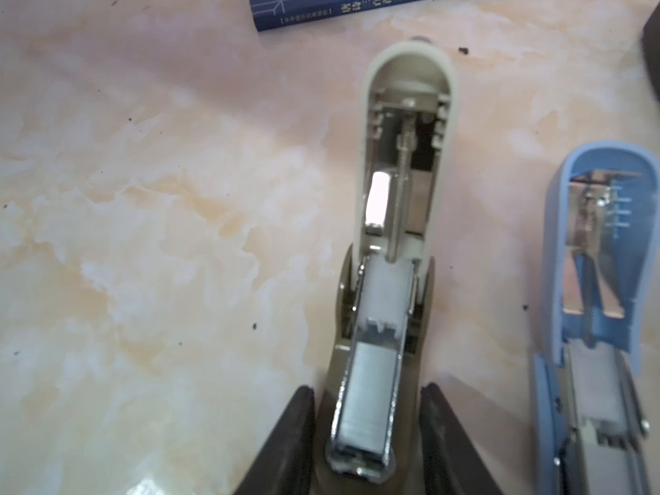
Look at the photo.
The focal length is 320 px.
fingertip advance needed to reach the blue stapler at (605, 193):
26 mm.
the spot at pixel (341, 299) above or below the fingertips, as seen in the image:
Above.
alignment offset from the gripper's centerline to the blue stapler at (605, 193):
73 mm to the right, 51 mm up.
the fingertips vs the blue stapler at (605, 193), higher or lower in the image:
Lower.
